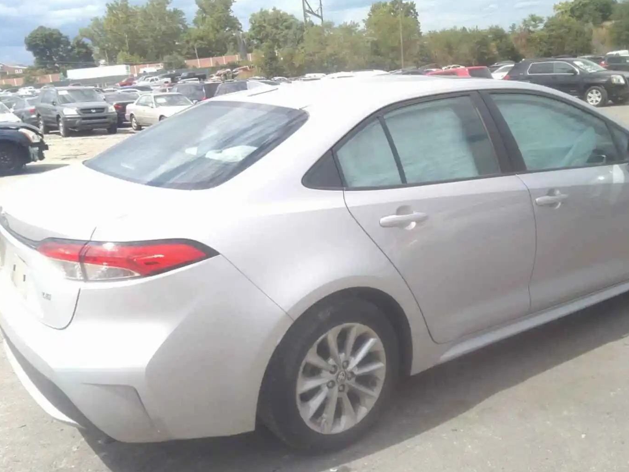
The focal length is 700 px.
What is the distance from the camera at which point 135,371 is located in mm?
2689

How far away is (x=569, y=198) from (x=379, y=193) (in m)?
1.31

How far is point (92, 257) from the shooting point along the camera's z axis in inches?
107

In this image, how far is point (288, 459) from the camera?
324cm

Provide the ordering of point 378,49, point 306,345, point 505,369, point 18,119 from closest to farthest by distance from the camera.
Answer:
point 306,345
point 505,369
point 18,119
point 378,49

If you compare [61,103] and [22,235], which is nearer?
[22,235]

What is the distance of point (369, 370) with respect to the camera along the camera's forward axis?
323 cm

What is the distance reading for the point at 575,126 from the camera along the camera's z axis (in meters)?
4.25

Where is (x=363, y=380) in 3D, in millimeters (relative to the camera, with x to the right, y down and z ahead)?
(231, 667, 3248)

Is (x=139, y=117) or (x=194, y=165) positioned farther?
(x=139, y=117)

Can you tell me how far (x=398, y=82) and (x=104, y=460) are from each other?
7.94 feet

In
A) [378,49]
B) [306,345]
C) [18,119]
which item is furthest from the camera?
[378,49]

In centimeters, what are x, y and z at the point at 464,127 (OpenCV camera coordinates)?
(81, -58, 372)

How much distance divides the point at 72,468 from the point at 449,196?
218 cm

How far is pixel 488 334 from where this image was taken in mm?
3697

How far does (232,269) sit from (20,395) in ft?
6.66

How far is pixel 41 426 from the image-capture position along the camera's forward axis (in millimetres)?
3686

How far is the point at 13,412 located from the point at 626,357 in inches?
136

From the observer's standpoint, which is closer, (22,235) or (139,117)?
(22,235)

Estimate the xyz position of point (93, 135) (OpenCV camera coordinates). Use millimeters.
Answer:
(-7776, -3546, 24992)

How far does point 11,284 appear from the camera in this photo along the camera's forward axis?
11.1 ft

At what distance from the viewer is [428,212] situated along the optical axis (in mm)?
3323

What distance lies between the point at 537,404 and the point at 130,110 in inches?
957
